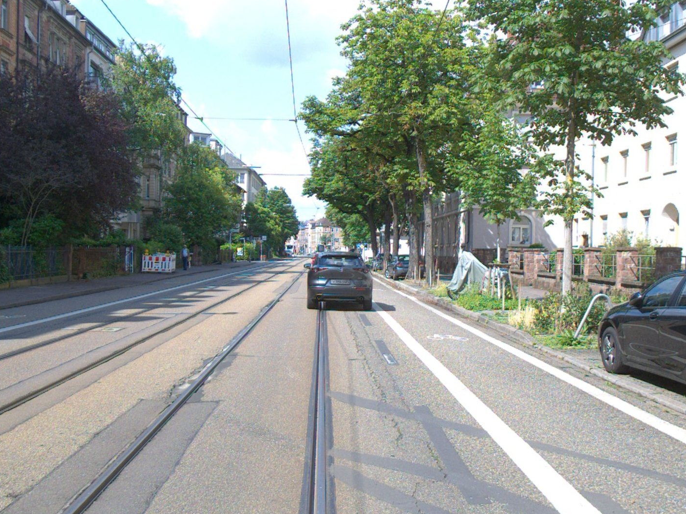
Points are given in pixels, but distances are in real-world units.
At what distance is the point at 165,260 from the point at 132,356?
3728 centimetres

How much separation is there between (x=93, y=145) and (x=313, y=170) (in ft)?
95.0

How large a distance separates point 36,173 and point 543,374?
2420 centimetres

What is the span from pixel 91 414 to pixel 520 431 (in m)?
3.93

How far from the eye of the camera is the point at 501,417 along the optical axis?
7488 mm

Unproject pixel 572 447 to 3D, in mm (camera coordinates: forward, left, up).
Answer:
(6481, -1879, -1488)

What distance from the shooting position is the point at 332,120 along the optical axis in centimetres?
4024

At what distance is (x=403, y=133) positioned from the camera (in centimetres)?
3669

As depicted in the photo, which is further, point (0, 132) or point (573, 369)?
point (0, 132)

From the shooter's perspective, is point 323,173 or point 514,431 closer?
point 514,431

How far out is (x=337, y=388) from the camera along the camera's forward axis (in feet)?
29.7

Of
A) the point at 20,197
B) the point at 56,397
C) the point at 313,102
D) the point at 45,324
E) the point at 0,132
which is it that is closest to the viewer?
the point at 56,397

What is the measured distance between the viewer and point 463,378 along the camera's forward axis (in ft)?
32.7

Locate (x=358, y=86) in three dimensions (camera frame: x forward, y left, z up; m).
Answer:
(37.14, -0.72, 7.70)

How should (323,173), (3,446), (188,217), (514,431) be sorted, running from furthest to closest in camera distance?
1. (188,217)
2. (323,173)
3. (514,431)
4. (3,446)

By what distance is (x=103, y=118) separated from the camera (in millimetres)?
32271

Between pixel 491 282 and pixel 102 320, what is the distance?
36.1 ft

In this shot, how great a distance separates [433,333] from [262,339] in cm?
372

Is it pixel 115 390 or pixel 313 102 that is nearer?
pixel 115 390

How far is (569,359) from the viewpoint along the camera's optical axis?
12.4 metres

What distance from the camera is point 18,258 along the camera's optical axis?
2916cm

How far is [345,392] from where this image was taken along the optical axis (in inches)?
347

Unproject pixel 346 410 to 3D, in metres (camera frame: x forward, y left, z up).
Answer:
(7.78, -0.03, -1.45)
